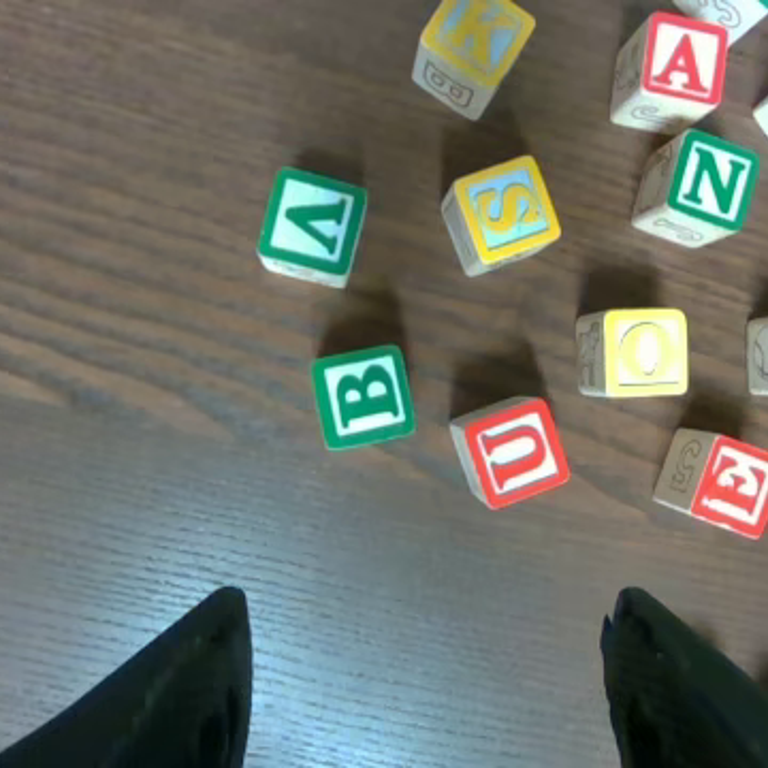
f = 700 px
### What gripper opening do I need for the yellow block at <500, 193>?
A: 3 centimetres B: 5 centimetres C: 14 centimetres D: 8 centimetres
A

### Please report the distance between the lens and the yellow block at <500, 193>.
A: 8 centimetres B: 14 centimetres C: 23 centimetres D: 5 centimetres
C

